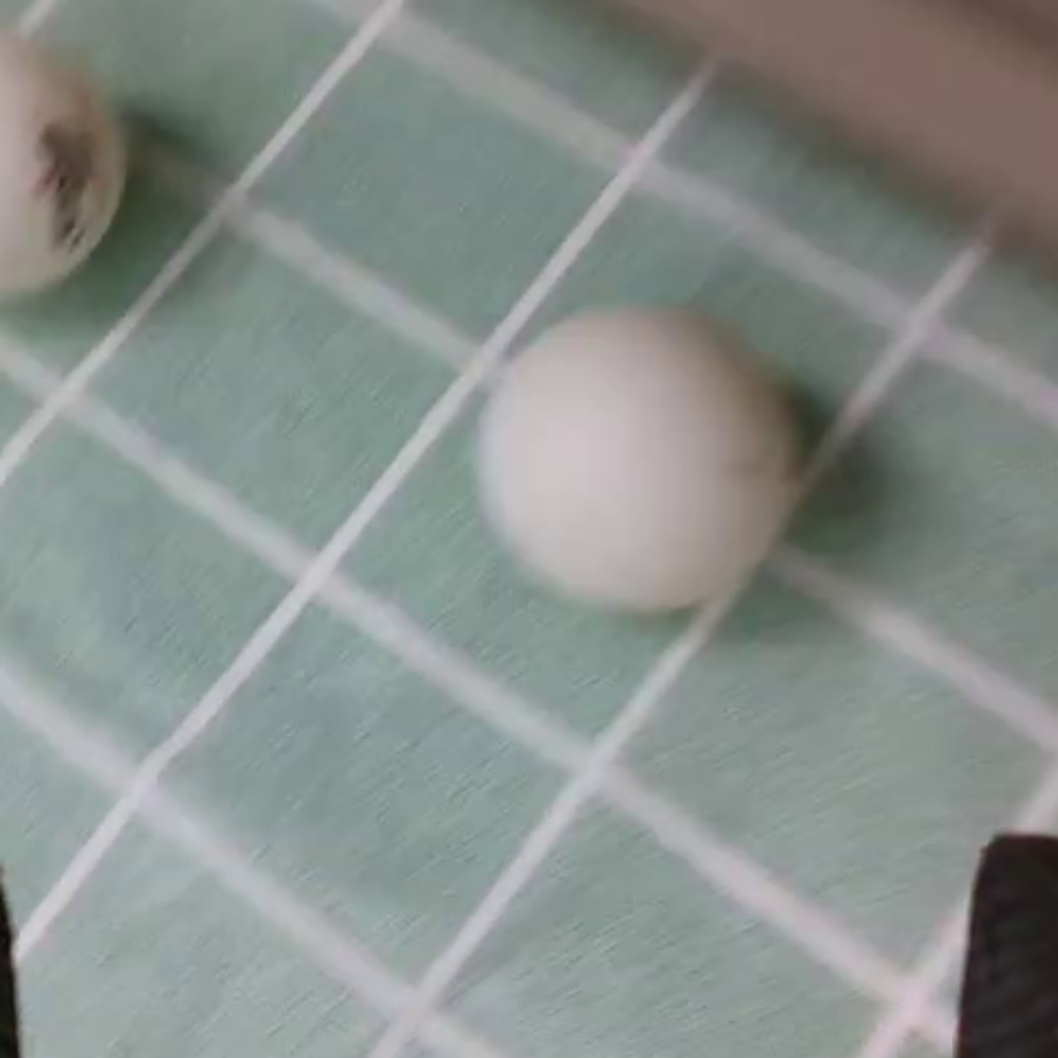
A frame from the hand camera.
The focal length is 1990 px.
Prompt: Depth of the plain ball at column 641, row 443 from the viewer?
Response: 25.4 cm, roughly.

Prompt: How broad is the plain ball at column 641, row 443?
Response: Somewhere near 4.2 cm.

